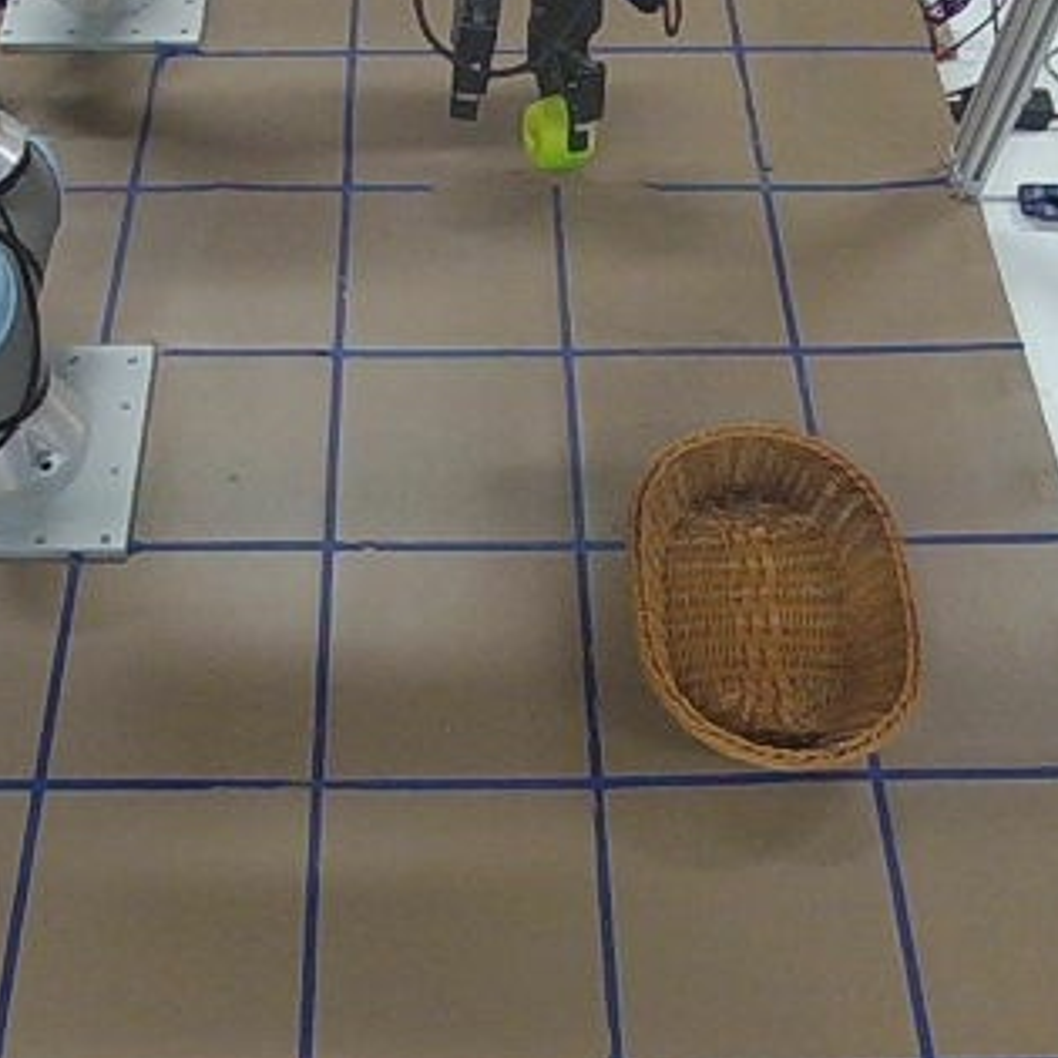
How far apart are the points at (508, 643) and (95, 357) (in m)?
0.534
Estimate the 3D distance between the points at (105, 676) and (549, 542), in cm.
43.0
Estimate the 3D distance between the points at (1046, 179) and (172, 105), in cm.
107.5
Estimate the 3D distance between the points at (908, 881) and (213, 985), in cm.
57.0
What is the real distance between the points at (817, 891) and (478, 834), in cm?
28.2
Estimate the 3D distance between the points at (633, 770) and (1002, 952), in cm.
32.3
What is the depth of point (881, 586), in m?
1.093
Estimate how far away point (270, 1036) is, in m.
0.962
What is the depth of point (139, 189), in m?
1.423
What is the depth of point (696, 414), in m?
1.262
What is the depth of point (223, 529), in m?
1.194
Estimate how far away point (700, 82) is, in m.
1.511
